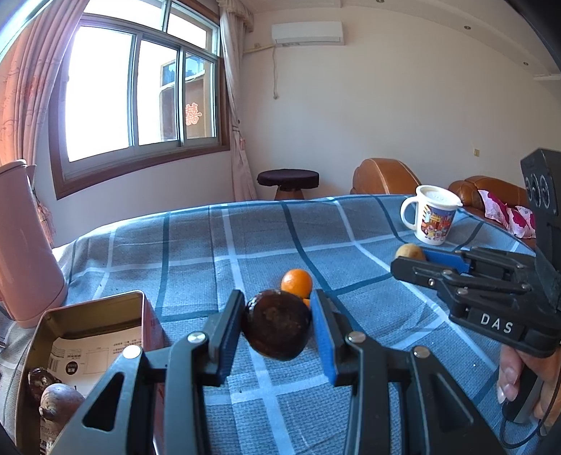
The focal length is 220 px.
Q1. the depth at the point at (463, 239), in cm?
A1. 34.7 centimetres

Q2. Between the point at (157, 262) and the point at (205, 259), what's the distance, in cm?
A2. 7.6 centimetres

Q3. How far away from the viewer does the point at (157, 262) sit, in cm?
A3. 29.3 centimetres

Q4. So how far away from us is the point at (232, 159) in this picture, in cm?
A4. 230.6 centimetres

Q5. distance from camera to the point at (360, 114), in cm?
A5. 206.8 centimetres

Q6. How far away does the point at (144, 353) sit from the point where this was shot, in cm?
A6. 6.4 centimetres

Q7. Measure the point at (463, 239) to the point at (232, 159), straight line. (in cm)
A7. 229.0 centimetres

